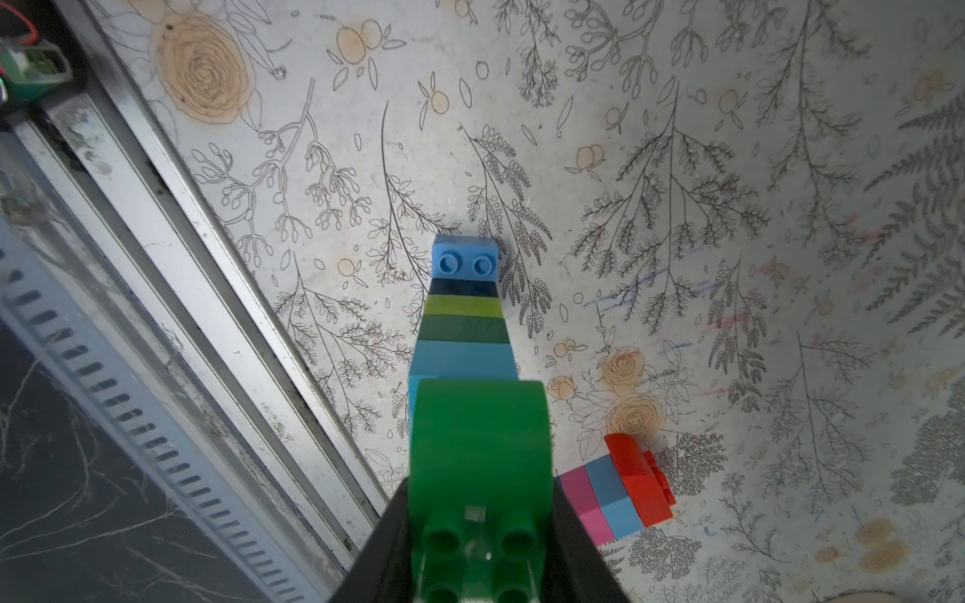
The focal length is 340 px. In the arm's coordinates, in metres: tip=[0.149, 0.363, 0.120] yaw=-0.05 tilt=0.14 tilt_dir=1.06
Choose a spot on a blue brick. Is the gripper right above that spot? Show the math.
Blue brick: at (621, 516)
Where the gripper would land: (479, 494)
Error right in the image: about 0.095 m
Error up in the image: about -0.109 m
Image right, in the arm's axes = (cos(yaw), sin(yaw)) = (cos(-0.05), sin(-0.05)) = (0.999, -0.050)
Image up, in the arm's axes = (-sin(yaw), cos(yaw)) = (0.050, 0.999)
Move = error right * image right + error up * image up = 0.095 * (0.999, -0.050) + (-0.109) * (0.050, 0.999) = (0.089, -0.114) m
New position = tip + move = (0.149, 0.363) + (0.089, -0.114) = (0.238, 0.249) m
Length of the move = sqrt(0.089^2 + (-0.114)^2) = 0.145 m
Lined up (within 0.02 m)? 0.145 >= 0.02, so no
